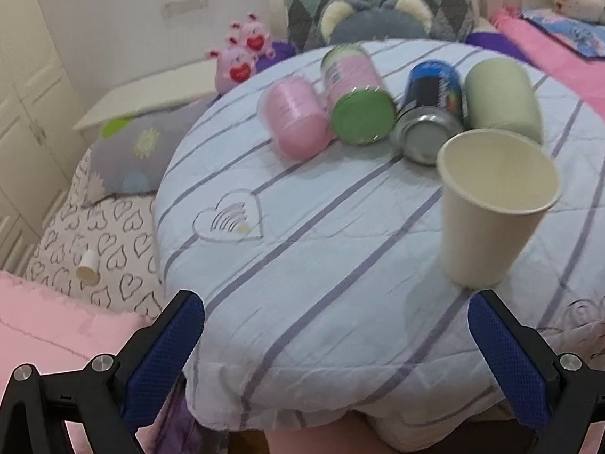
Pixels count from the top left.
Is pulling the pink cup at [292, 112] to the right in the photo a way to move it away from the white paper cup at [502, 184]?
no
If the photo were cut along a vertical line running between the pink cup at [292, 112] and the white paper cup at [502, 184], which piece would hold the white paper cup at [502, 184], the right or left one?
right
Suppose the pink cup at [292, 112] and the white paper cup at [502, 184] traded spots. Would the pink cup at [292, 112] then be nearer the camera than the white paper cup at [502, 184]?
yes
Judging sizes from this photo as if everything were the same distance away, would you underestimate or overestimate the size of the white paper cup at [502, 184] relative to the pink cup at [292, 112]?
overestimate
